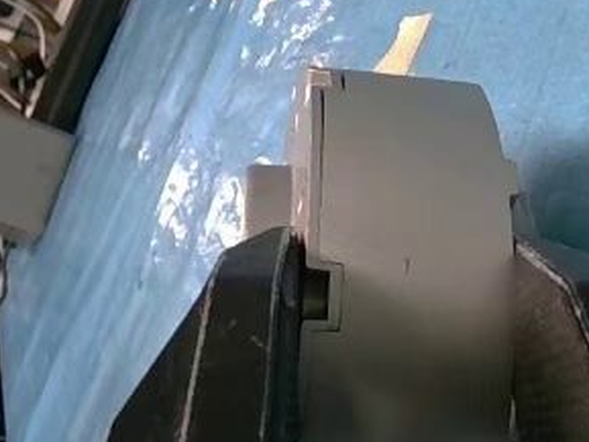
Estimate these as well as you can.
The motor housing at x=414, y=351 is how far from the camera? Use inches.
3.6 in
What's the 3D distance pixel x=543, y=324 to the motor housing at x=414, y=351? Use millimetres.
15 mm
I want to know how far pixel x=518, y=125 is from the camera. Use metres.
0.167 m
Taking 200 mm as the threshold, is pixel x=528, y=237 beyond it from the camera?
no
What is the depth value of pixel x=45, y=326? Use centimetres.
59.5 cm
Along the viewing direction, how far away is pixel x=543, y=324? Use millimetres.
82 mm
